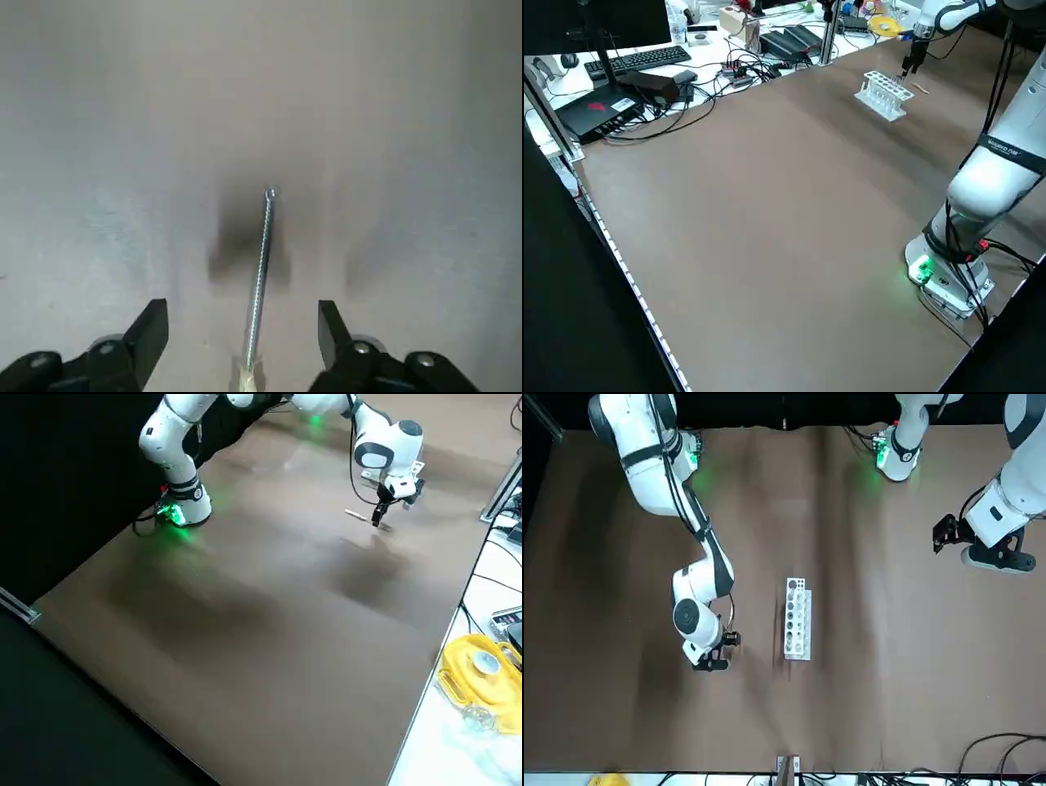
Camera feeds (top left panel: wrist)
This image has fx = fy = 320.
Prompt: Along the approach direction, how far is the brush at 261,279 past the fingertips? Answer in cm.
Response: 2 cm forward.

